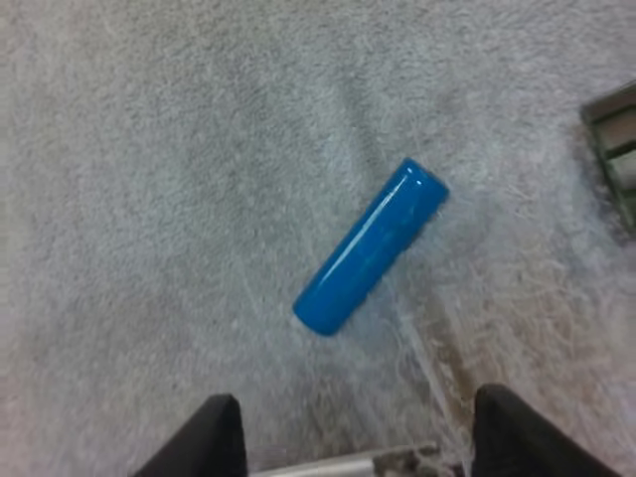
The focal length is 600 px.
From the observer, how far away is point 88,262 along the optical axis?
0.266 meters

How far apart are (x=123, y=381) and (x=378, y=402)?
112 mm

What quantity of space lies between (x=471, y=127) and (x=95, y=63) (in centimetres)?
17.7

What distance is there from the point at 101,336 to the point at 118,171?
7.1 cm

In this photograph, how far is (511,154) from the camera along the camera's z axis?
19.4cm

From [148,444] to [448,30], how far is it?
0.633 ft

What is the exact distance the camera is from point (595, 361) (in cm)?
17.8

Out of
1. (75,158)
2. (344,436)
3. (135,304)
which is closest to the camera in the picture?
(344,436)

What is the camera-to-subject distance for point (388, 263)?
19.7 centimetres

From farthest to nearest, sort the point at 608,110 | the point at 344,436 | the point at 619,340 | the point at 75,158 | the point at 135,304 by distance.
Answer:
the point at 75,158
the point at 135,304
the point at 344,436
the point at 619,340
the point at 608,110

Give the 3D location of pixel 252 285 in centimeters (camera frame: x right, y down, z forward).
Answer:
(-2.9, 1.4, 23.0)

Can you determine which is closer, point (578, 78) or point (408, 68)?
point (578, 78)

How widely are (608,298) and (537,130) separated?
5.6 centimetres

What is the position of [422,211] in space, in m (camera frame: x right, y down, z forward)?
(0.029, -0.012, 0.191)

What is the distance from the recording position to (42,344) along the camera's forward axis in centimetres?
27.3

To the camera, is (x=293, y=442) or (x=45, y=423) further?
(x=45, y=423)

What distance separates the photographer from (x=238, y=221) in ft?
0.774

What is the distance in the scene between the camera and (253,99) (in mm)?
238

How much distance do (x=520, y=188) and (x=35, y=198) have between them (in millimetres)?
219

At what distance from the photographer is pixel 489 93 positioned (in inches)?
7.83

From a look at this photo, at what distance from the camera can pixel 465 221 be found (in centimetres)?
19.8

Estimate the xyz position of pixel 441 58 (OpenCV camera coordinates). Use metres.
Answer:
(0.038, -0.065, 0.207)

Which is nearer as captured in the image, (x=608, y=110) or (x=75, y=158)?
(x=608, y=110)
